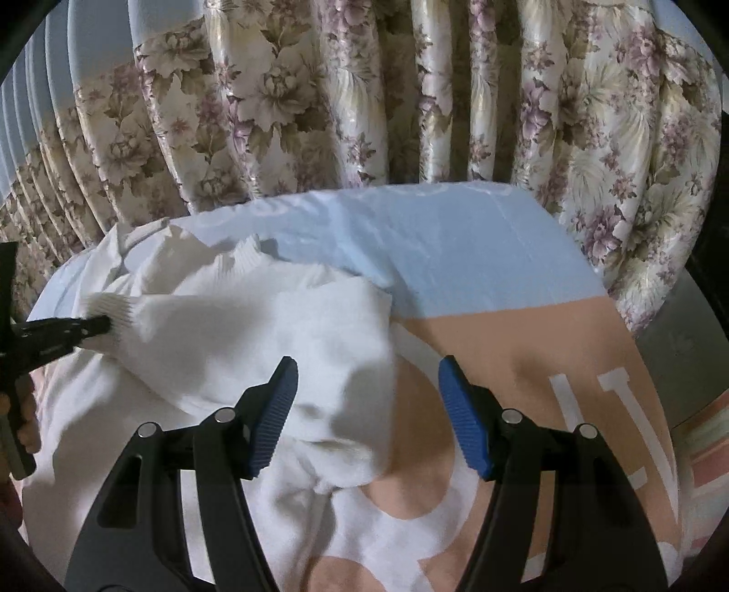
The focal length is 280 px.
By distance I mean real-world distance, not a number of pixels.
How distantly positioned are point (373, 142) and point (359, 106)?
71 millimetres

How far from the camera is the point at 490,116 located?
1.253ft

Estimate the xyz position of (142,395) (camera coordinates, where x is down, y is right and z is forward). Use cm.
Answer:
(8.4, -17.8, 16.1)

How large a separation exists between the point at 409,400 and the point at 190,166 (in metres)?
0.66

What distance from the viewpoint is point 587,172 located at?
39.0cm

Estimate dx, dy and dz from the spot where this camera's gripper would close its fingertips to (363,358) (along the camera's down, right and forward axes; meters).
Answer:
(0.001, -0.002, 0.026)

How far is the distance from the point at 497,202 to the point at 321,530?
1.249 feet

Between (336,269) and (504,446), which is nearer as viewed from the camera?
(504,446)

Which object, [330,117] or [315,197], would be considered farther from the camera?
[330,117]

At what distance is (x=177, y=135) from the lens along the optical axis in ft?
1.47

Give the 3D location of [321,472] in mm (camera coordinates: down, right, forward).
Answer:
(97, -23, 126)

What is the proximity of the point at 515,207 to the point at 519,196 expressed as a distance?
0.04 m

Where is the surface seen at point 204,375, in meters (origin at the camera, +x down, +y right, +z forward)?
(0.057, -0.110, 0.164)

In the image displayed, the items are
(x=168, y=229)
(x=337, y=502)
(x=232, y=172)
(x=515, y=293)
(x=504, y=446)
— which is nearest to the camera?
(x=504, y=446)

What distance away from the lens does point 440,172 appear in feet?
1.55

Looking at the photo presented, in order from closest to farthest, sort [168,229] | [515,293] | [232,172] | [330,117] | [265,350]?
[265,350] < [515,293] < [168,229] < [330,117] < [232,172]

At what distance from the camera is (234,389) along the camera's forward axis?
0.532ft

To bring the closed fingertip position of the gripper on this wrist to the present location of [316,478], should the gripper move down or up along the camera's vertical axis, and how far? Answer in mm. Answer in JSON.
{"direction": "down", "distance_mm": 65}

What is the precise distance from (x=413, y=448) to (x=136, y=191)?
0.81 meters

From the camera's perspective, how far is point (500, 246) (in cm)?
26.5

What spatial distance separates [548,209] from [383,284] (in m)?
0.52

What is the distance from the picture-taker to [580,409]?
140 millimetres

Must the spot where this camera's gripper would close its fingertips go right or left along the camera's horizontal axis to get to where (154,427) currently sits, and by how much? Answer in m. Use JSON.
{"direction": "left", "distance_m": 0.064}

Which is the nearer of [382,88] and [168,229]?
[168,229]

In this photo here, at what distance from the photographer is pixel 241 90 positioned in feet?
1.17

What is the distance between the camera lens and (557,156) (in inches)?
17.23

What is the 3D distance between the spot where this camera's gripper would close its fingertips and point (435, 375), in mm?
70
